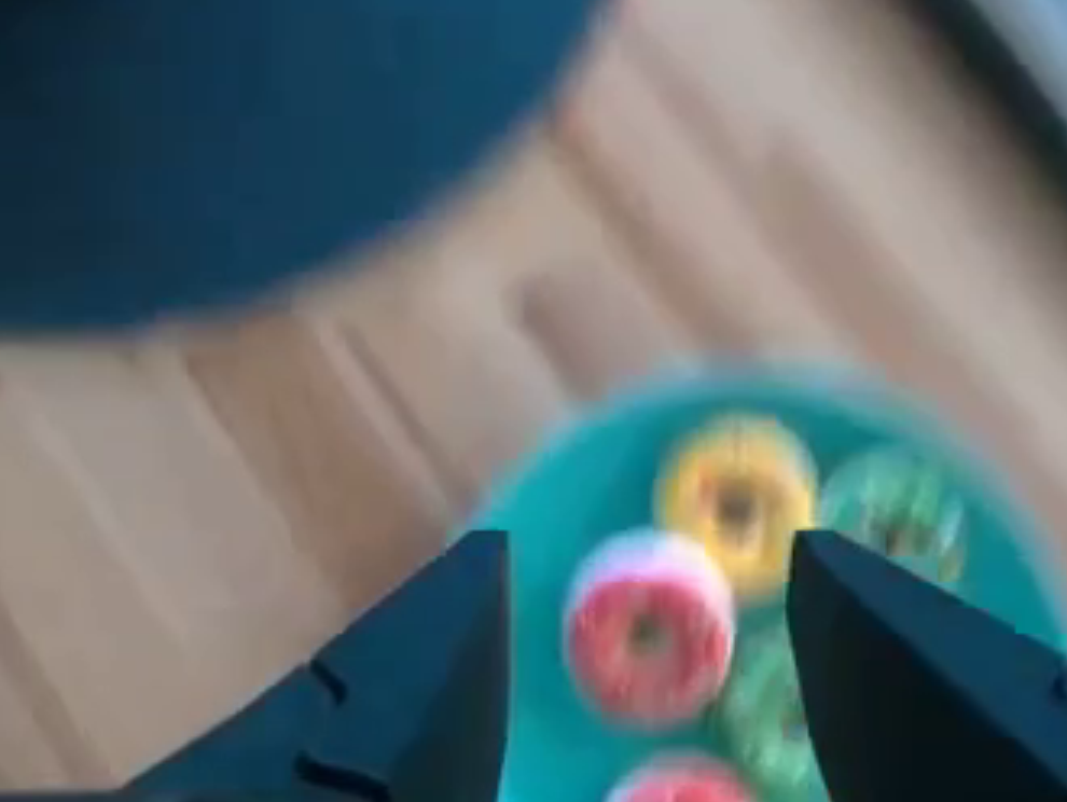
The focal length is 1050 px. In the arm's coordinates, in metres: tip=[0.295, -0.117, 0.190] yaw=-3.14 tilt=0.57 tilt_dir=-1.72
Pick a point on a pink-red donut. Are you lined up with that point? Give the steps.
Pink-red donut: at (645, 628)
Going straight down, the gripper lands at: (539, 593)
Offset right in the picture: about 0.028 m
Offset up in the picture: about -0.009 m
Picture right, in the arm's axes = (cos(yaw), sin(yaw)) = (cos(-3.14), sin(-3.14)) = (-1.000, -0.002)
Picture up, in the arm's axes = (-sin(yaw), cos(yaw)) = (0.002, -1.000)
Move = offset right * picture right + offset up * picture up = 0.028 * (-1.000, -0.002) + (-0.009) * (0.002, -1.000) = (-0.028, 0.009) m
New position = tip + move = (0.295, -0.117) + (-0.028, 0.009) = (0.267, -0.108) m
Distance to move = sqrt((-0.028)^2 + 0.009^2) = 0.029 m
Lined up (within 0.02 m)? 0.029 >= 0.02, so no
